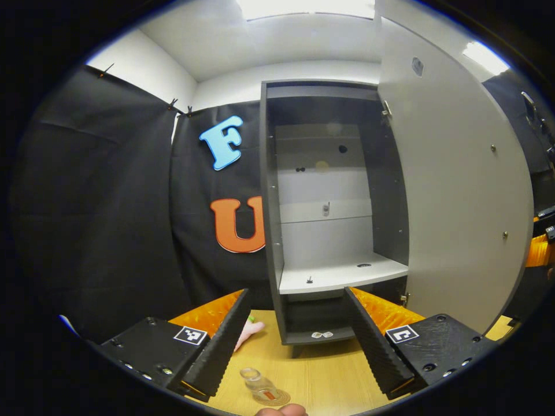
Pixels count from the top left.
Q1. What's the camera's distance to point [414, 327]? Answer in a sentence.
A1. The camera is separated from point [414, 327] by 2.2 inches.

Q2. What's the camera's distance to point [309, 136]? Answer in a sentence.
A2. The camera is separated from point [309, 136] by 25.4 inches.

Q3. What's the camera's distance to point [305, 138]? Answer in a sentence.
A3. The camera is separated from point [305, 138] by 25.4 inches.

